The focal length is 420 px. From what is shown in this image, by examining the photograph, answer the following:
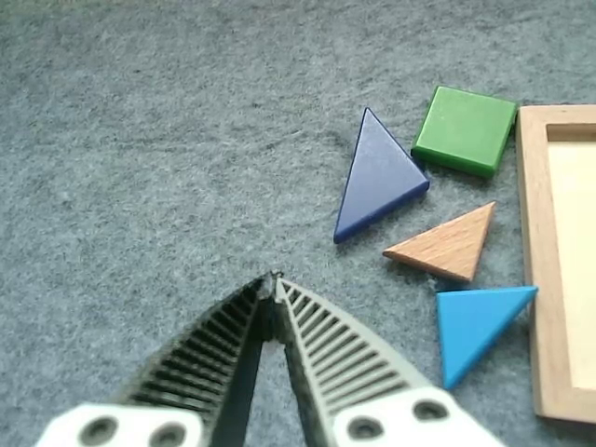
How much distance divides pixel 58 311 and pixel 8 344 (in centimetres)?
2.7

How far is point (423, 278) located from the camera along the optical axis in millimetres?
166

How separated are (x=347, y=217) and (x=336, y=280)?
0.087ft

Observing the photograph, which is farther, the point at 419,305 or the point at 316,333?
the point at 419,305

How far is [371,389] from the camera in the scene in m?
0.084

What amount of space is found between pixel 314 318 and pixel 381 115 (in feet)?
0.399

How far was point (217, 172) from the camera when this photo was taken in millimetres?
204

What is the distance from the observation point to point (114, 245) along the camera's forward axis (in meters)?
0.201

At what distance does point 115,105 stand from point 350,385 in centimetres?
20.9

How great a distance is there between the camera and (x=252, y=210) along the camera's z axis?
0.631ft

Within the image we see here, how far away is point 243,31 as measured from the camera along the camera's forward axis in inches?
9.24

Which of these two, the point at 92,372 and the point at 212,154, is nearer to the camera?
the point at 92,372

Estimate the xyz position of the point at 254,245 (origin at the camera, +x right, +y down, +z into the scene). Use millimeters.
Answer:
(-19, 9, 186)

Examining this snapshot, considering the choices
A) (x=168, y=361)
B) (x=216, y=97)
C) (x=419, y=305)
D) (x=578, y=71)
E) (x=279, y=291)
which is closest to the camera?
(x=168, y=361)

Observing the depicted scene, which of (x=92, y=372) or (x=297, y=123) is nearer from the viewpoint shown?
(x=92, y=372)

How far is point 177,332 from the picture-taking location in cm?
17.8

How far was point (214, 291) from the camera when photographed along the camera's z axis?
0.597 feet

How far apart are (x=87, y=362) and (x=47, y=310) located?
3.4 cm

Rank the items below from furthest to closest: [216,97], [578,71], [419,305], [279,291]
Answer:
[216,97], [578,71], [419,305], [279,291]

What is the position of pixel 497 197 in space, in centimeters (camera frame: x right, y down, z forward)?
(8.2, -1.1, 17.2)

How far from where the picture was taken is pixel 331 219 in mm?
183

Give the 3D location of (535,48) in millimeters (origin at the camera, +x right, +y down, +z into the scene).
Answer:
(110, -81, 194)

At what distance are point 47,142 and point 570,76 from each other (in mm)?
264
